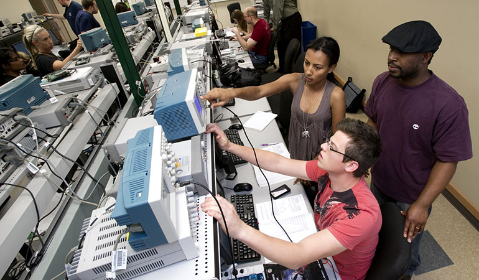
**Which of the two, the black keyboard @ (250,221) or the silver necklace, is further from the camera?**
the silver necklace

**Which of the two, the eyeglasses @ (337,151) or the black cable @ (262,172), is further from the camera?**
the black cable

**Quick question, how long is the black flat cap @ (413,37), in m?**
0.23m

